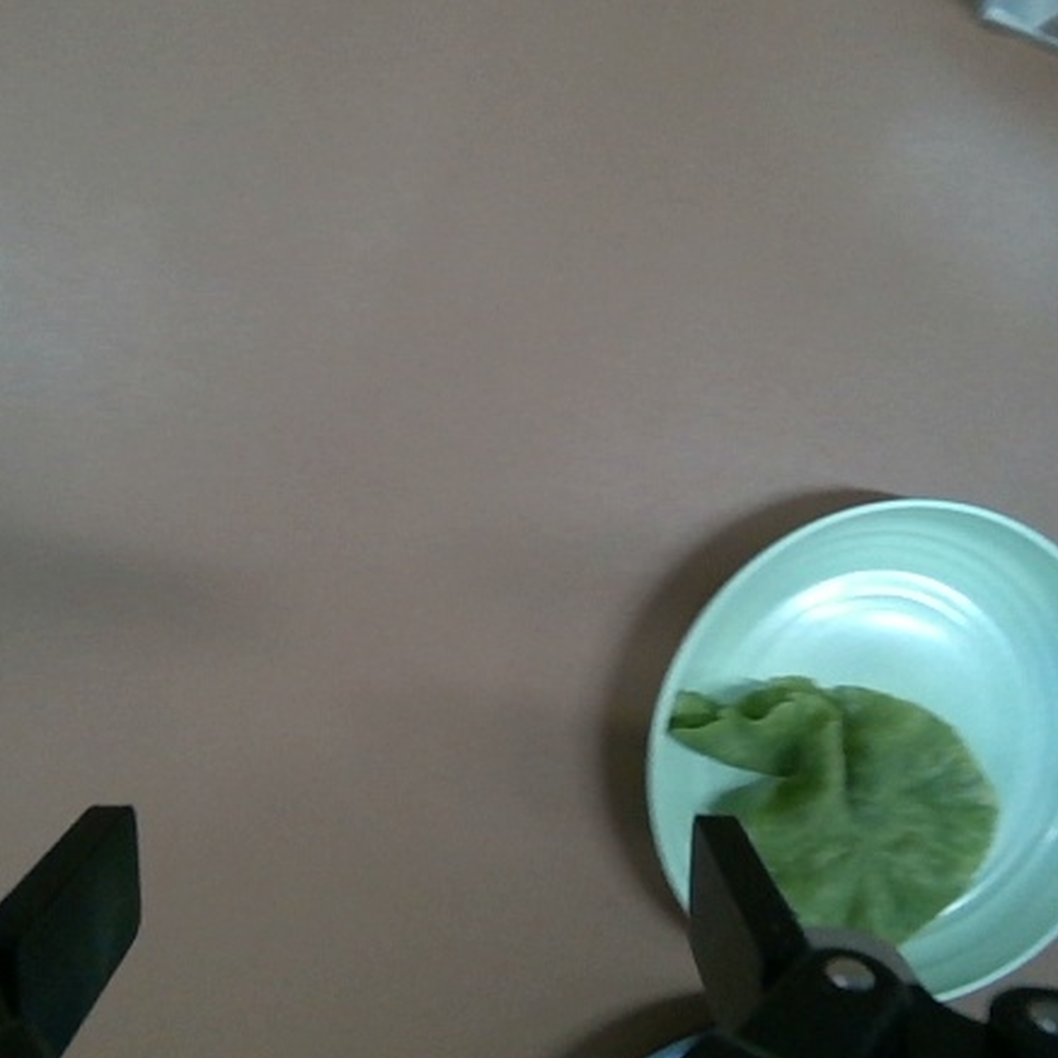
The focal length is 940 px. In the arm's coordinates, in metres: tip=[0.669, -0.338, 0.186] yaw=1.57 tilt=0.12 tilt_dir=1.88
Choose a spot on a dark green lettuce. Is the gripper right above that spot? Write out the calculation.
Dark green lettuce: pixel (855, 797)
Where the gripper would land: (388, 647)
Offset right in the picture ≈ 0.174 m
Offset up in the picture ≈ -0.061 m
Picture right, in the arm's axes = (cos(yaw), sin(yaw)) = (cos(1.57), sin(1.57)) = (0.001, 1.000)
Picture up, in the arm's axes = (-sin(yaw), cos(yaw)) = (-1.000, 0.001)
Move = offset right × picture right + offset up × picture up = 0.174 × (0.001, 1.000) + (-0.061) × (-1.000, 0.001) = (0.061, 0.174) m
Goal = tip + move = (0.669, -0.338) + (0.061, 0.174) = (0.730, -0.164) m
Length of the move = √(0.061² + 0.174²) = 0.184 m
Lined up (within 0.02 m)? 0.184 ≥ 0.02, so no
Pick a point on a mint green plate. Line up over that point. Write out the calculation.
Mint green plate: pixel (1049, 594)
Where the gripper would land: (388, 647)
Offset right in the picture ≈ 0.254 m
Offset up in the picture ≈ 0.014 m
Picture right, in the arm's axes = (cos(yaw), sin(yaw)) = (cos(1.57), sin(1.57)) = (0.001, 1.000)
Picture up, in the arm's axes = (-sin(yaw), cos(yaw)) = (-1.000, 0.001)
Move = offset right × picture right + offset up × picture up = 0.254 × (0.001, 1.000) + 0.014 × (-1.000, 0.001) = (-0.014, 0.254) m
Goal = tip + move = (0.669, -0.338) + (-0.014, 0.254) = (0.655, -0.084) m
Length of the move = √((-0.014)² + 0.254²) = 0.254 m
Lined up already (within 0.02 m)? 0.254 ≥ 0.02, so no
